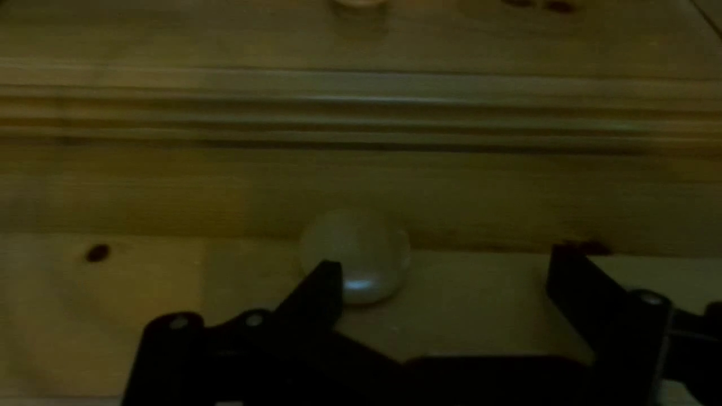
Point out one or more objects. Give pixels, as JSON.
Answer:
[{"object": "round knob", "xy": [361, 254]}]

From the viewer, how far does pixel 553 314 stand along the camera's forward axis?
160mm

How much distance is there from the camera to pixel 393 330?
0.15m

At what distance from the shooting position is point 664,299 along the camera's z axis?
116mm

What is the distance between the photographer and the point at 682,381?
0.12m

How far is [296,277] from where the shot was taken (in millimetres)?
168

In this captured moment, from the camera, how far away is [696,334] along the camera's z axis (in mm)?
110
